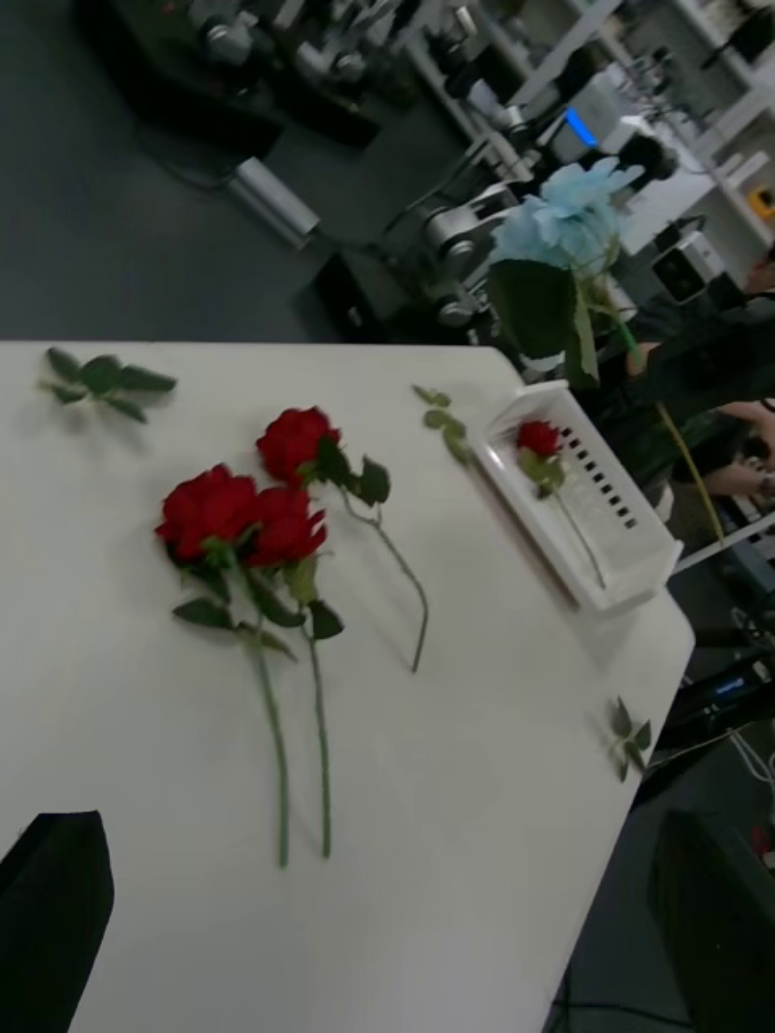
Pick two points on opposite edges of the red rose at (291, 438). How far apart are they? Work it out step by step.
Physical size ≈ 5.4 cm
Endpoints: (273, 423), (314, 459)
Size in the image = √((314 - 273)² + (459 - 423)²) = 55 px
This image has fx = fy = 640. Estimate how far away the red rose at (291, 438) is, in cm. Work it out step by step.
Distance = focal length × physical size / size in the image = 640 × 5.4 / 55 = 62.8 cm
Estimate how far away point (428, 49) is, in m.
2.026
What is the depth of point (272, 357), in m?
0.778
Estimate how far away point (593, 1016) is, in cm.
157.9
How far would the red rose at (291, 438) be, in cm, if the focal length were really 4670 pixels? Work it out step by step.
Distance = focal length × physical size / size in the image = 4670 × 5.4 / 55 = 458.5 cm
